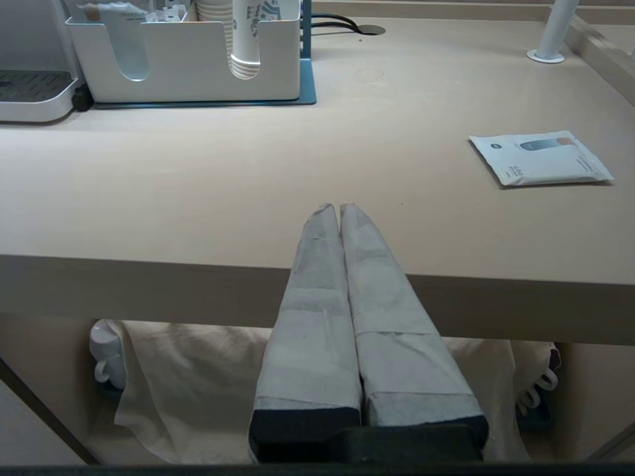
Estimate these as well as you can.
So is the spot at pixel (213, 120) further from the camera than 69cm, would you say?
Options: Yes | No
No
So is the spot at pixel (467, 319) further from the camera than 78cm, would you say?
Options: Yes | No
No
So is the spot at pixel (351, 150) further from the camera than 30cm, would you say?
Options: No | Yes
Yes
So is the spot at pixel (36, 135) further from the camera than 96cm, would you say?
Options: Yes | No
No
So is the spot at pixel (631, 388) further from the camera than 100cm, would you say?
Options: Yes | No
No
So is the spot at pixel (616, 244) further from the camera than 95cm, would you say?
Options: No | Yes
No
